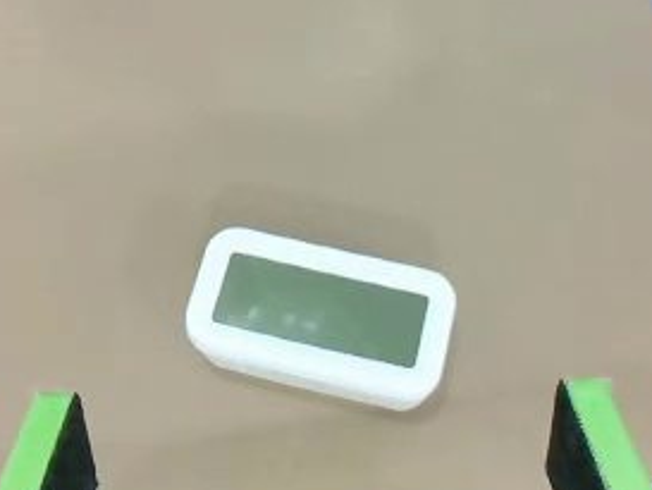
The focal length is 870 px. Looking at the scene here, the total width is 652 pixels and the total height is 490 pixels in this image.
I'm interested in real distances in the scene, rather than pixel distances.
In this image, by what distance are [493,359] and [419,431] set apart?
0.193 ft

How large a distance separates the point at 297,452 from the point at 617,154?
27.2 centimetres

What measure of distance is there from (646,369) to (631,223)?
3.63 inches

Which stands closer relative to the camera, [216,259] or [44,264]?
[216,259]

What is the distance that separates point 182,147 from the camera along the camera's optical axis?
53.9cm

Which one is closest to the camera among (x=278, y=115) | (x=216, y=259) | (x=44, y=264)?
(x=216, y=259)

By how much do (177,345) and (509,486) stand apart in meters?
0.203

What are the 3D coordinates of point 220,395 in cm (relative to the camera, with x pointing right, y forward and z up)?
(-5.9, 48.1, -8.5)

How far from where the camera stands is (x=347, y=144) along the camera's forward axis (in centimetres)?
53.8

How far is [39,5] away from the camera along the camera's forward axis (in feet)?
1.916

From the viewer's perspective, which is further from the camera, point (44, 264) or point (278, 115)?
point (278, 115)

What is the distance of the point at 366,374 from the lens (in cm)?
43.9

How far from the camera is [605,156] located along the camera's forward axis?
532 millimetres

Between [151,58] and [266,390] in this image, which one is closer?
[266,390]

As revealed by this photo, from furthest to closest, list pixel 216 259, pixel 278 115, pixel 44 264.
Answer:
pixel 278 115, pixel 44 264, pixel 216 259

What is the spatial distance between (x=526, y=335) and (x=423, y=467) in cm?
9.6

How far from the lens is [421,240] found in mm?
514

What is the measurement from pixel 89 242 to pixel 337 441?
19.1 cm

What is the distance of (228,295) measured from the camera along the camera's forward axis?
0.454 meters

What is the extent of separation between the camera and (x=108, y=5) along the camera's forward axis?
583mm

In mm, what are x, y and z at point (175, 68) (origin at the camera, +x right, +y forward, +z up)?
(-100, 562, 117)

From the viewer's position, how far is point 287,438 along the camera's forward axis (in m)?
0.473

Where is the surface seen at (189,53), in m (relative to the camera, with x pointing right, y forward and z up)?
(-0.091, 0.566, 0.127)
